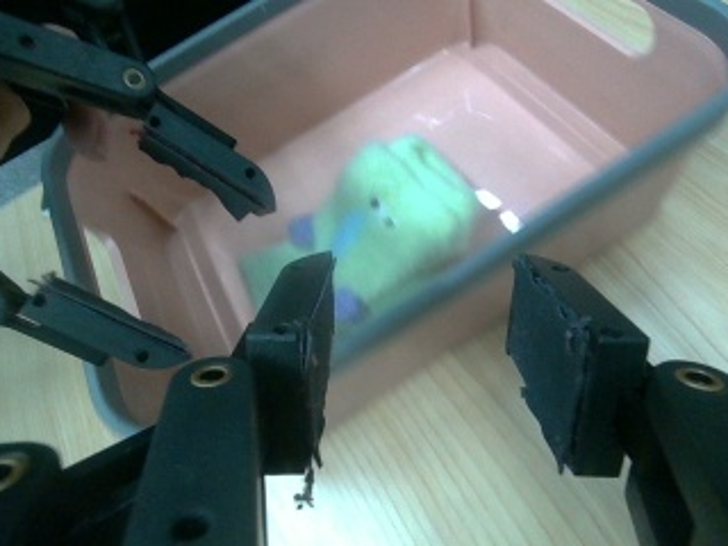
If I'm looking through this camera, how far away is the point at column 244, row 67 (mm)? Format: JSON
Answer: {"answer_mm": 272}
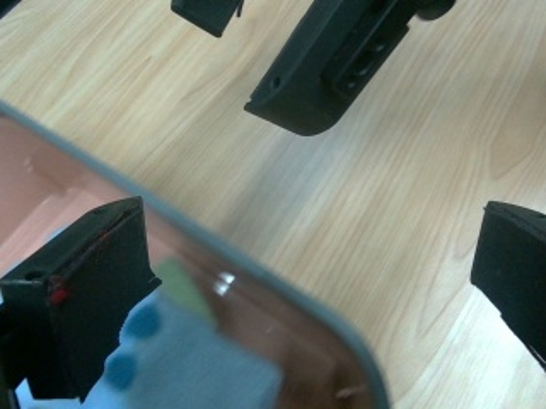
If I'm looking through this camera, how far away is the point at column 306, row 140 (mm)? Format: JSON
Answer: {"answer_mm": 259}
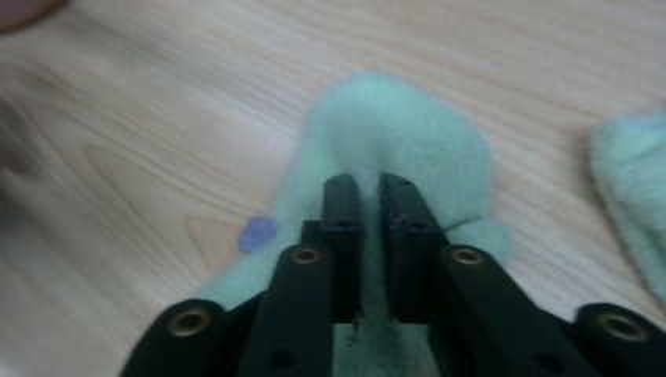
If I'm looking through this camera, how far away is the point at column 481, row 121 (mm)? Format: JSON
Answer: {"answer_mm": 141}
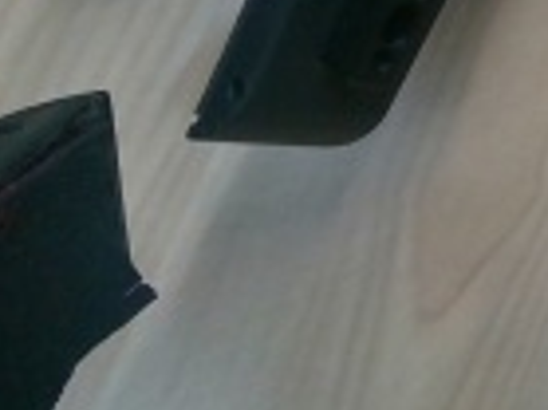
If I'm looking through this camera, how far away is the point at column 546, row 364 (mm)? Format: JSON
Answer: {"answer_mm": 151}
